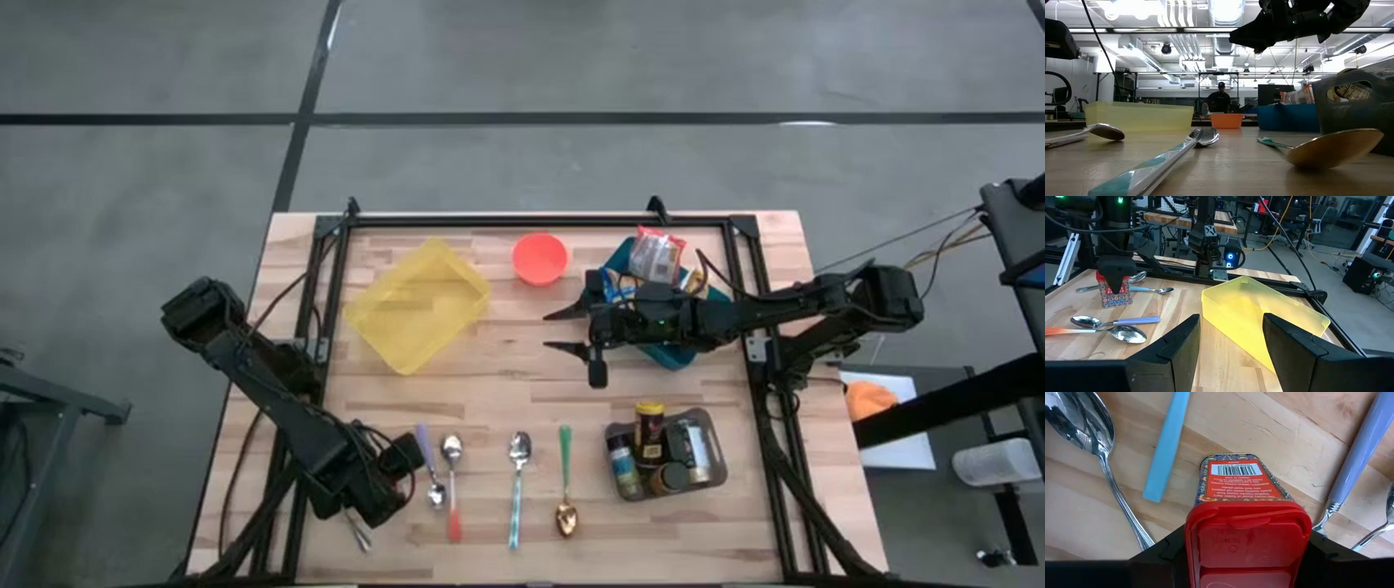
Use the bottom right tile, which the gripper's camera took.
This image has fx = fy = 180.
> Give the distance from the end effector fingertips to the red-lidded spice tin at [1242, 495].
I'd put it at 4.2 cm.
